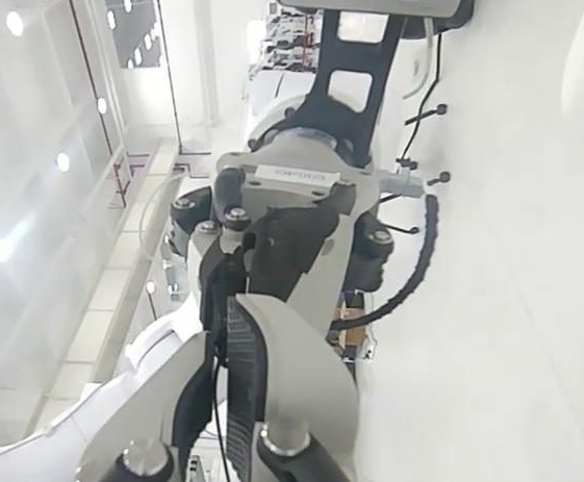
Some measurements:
Say the depth of the point at (20,79). 5.43 meters
I want to know how far the point at (191,384) is from the point at (339,417). 0.03 meters
Estimate the camera's range to the point at (191,384). 0.10 meters
Find the real distance, not the image one, between the point at (20,79) and the point at (4,53). 0.30 meters
Tell me the distance from the camera to the point at (90,231). 6.44 meters
Quick check: how far is the point at (90,231) from the point at (43,175)? 1.06 meters
